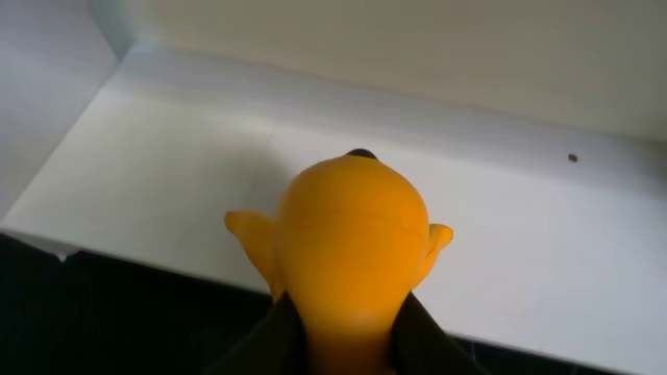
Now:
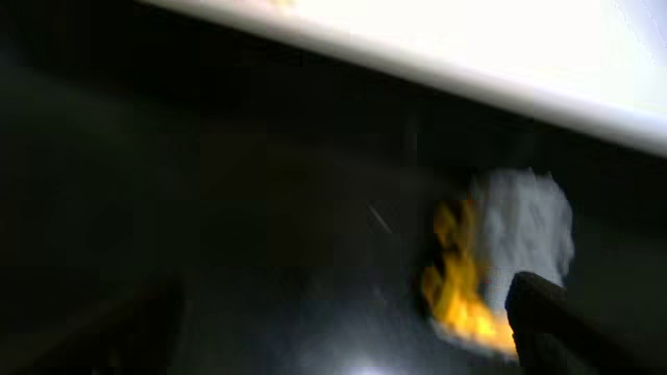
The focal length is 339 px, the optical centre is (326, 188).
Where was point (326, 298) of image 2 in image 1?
out of view
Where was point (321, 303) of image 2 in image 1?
out of view
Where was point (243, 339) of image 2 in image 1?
out of view
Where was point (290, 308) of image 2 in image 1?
out of view
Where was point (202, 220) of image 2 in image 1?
out of view
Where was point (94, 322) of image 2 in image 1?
on the gripper
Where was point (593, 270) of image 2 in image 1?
out of view
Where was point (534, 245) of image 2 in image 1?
out of view
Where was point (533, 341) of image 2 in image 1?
on the gripper
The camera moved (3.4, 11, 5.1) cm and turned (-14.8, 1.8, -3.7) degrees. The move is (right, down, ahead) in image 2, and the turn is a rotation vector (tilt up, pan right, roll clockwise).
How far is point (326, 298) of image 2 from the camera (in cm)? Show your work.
Same point in image 1: out of view, so can't triangulate
Depth by eye ≈ 23.3 cm
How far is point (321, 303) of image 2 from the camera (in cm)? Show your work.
Same point in image 1: out of view, so can't triangulate
Depth by eye ≈ 23.1 cm
